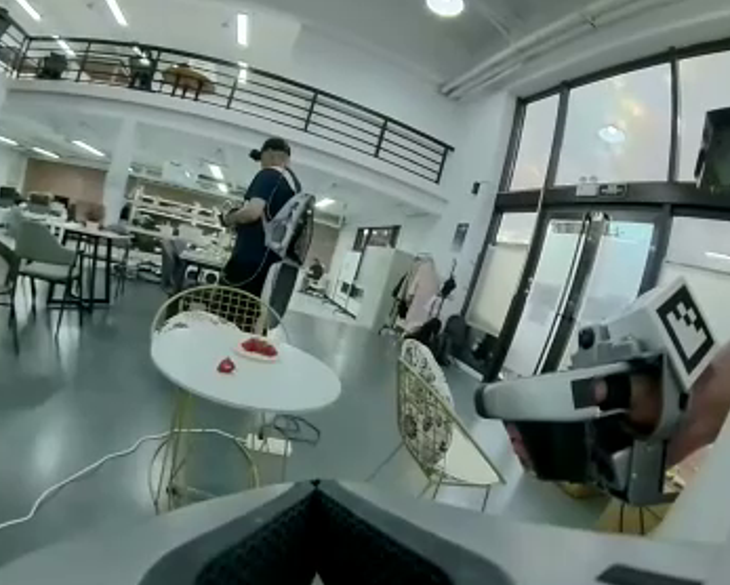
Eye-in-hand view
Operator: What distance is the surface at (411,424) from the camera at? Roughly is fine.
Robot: 1.0 meters
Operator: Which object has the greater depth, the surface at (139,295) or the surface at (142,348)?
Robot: the surface at (139,295)
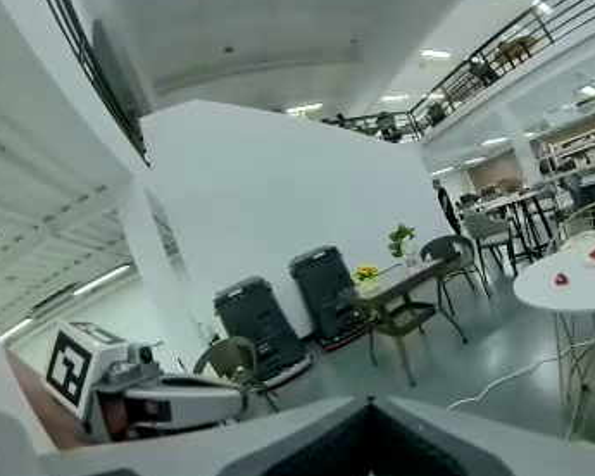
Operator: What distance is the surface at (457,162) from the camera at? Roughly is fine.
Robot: 5.1 meters
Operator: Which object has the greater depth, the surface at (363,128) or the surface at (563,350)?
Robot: the surface at (363,128)
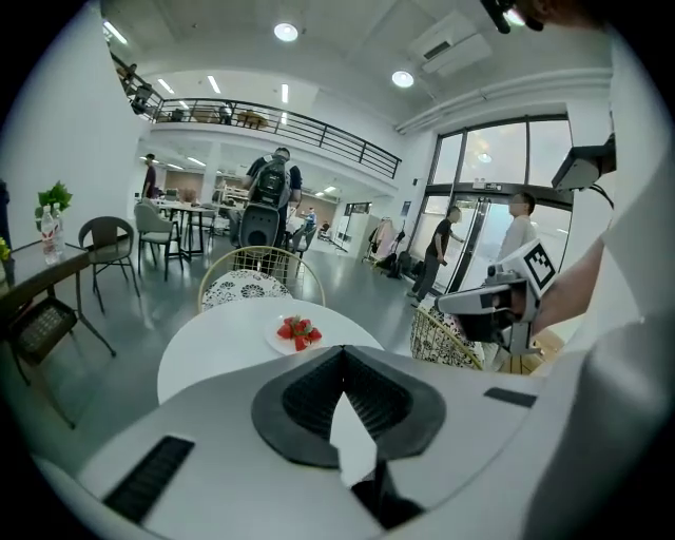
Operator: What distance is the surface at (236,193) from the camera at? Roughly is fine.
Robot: 3.6 meters
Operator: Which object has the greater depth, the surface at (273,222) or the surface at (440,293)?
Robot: the surface at (440,293)
